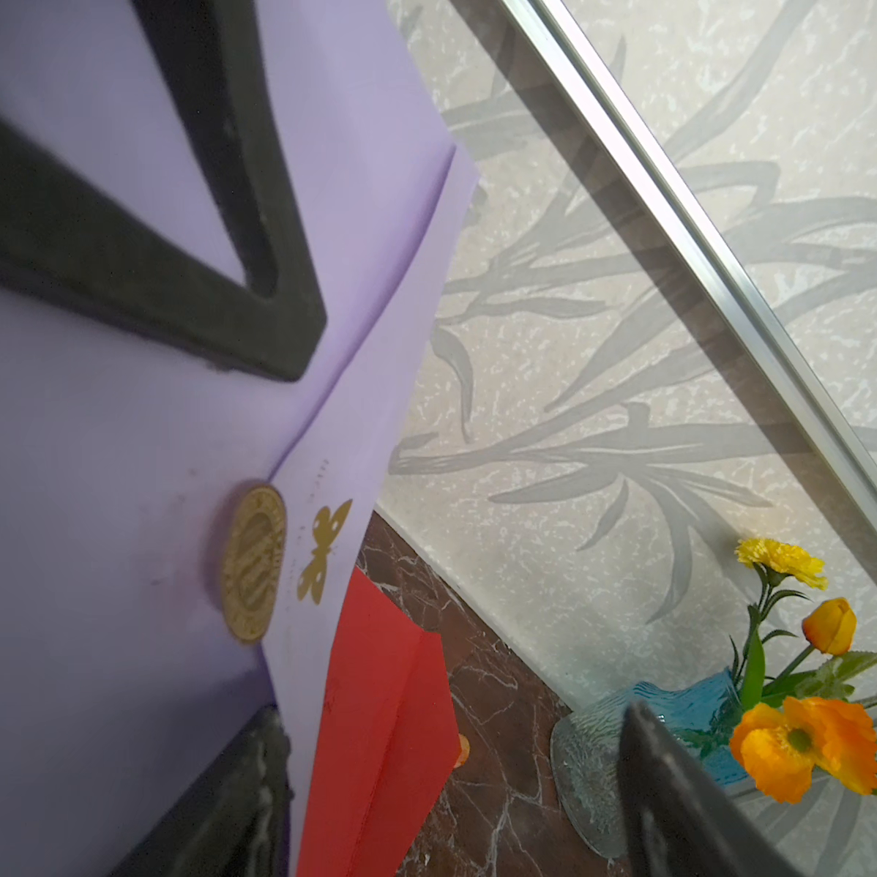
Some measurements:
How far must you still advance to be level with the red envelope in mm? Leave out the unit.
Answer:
175
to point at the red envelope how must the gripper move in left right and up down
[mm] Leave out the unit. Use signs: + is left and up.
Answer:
51, -280
